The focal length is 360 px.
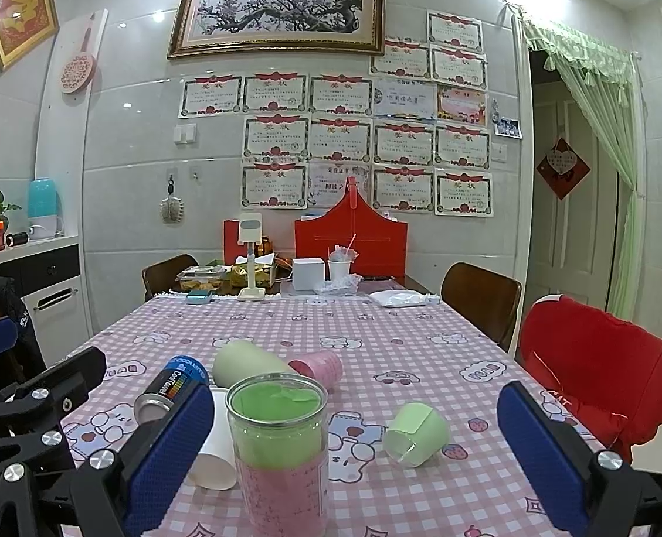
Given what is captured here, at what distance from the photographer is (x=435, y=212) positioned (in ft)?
5.042

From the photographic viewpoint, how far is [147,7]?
4.259 feet

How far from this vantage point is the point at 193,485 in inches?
11.45

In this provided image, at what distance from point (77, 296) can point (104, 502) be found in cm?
182.6

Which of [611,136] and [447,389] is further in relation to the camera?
[611,136]

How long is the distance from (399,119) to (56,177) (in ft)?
5.490

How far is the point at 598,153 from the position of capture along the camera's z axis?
176.8 centimetres

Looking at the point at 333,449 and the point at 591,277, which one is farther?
the point at 591,277

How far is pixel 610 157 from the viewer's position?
1516 mm

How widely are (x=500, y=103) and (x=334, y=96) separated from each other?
0.785 metres

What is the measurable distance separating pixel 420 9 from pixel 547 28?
2.381ft

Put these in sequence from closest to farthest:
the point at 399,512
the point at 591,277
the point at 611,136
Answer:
the point at 399,512 → the point at 611,136 → the point at 591,277

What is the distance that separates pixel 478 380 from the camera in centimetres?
51.8

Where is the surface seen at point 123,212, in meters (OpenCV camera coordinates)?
(-0.964, -0.267, 1.471)

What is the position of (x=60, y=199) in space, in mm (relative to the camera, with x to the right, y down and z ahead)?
(-1346, -355, 1403)

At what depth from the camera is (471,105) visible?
146.0 centimetres

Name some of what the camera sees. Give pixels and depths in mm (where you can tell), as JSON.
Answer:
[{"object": "small green cup", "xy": [414, 430], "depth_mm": 319}, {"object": "red-covered chair", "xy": [598, 370], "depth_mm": 552}, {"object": "pink cup", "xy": [319, 368], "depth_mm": 471}, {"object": "clear cup", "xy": [284, 462]}, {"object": "checked tablecloth", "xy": [414, 517], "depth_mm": 258}]

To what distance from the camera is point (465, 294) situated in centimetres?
111.7
